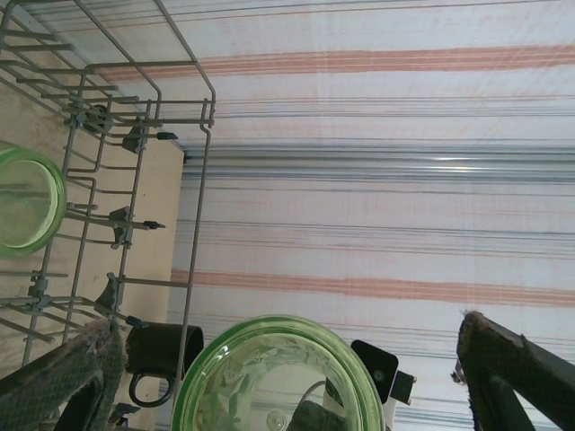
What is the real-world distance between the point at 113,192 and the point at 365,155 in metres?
0.46

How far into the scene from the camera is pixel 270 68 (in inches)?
17.97

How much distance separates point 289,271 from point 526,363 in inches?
25.48

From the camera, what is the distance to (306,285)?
2.293 ft

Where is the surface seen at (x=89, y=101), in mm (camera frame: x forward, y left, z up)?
(394, 221, 126)

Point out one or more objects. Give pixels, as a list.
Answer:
- rack wires (188, 305)

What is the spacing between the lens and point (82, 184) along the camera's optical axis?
0.42 meters

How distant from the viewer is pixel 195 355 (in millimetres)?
572

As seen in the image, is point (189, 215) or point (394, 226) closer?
point (394, 226)

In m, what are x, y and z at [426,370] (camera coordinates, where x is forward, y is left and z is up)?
(0.645, -0.264, -0.292)

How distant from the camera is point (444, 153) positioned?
2.195ft

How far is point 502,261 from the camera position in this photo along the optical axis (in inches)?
25.87

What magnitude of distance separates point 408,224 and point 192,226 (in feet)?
1.46

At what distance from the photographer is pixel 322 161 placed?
717 millimetres

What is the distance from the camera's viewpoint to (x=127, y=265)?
1.727ft

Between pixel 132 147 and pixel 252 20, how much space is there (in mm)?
195

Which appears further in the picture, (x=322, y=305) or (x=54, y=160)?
(x=322, y=305)

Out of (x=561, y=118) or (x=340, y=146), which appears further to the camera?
(x=340, y=146)
